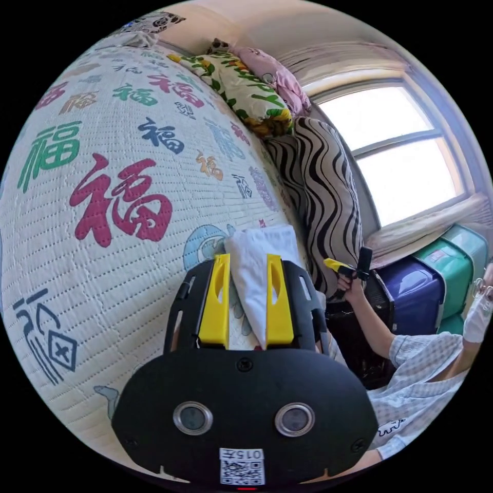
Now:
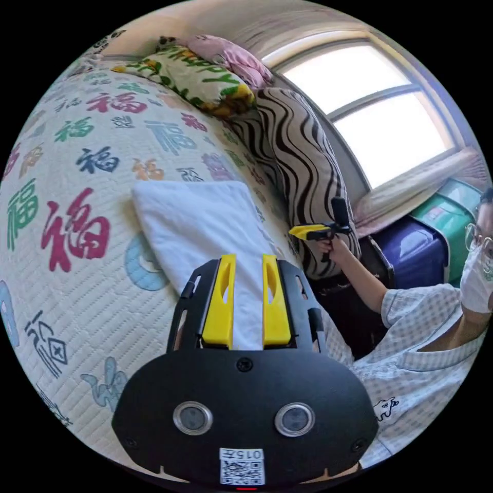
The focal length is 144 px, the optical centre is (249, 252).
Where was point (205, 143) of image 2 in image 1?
[250, 157]
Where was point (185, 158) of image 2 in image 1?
[237, 166]
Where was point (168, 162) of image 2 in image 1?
[225, 165]
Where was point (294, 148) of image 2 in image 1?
[325, 180]
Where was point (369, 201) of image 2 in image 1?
[378, 238]
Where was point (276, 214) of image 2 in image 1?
[298, 238]
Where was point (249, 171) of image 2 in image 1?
[279, 192]
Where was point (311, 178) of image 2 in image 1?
[335, 211]
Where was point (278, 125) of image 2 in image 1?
[314, 155]
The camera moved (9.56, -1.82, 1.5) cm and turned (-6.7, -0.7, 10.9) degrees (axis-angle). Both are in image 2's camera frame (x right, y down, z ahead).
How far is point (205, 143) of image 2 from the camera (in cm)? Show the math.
Same point in image 1: (250, 157)
Lens distortion: too large to triangulate
Depth ≈ 42.7 cm
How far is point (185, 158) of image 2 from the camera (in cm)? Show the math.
Same point in image 1: (237, 166)
Lens distortion: too large to triangulate
Depth ≈ 31.6 cm
